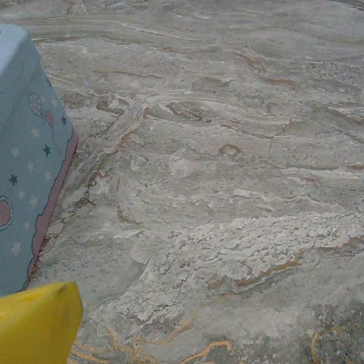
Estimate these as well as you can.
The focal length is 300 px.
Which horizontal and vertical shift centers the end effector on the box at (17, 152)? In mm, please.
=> 102 left and 24 up
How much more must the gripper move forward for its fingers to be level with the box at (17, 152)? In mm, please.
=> 67
